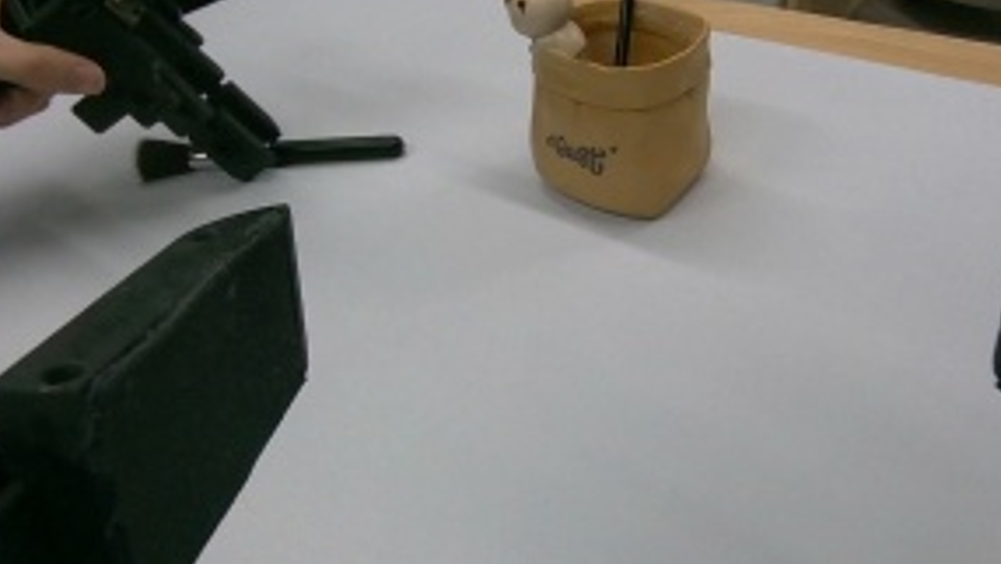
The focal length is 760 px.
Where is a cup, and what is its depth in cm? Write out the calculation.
Position in the image: (621, 117)
Opposite edges: (534, 104), (709, 112)
Size in the image = √((709 - 534)² + (112 - 104)²) = 175 px
Real size ≈ 7.7 cm
Depth = focal length × real size / size in the image = 760 × 7.7 / 175 = 33.4 cm
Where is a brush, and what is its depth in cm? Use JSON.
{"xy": [313, 148], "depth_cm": 41.0}
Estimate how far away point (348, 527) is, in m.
0.23
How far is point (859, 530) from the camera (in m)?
0.22
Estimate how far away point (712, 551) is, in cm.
21.5
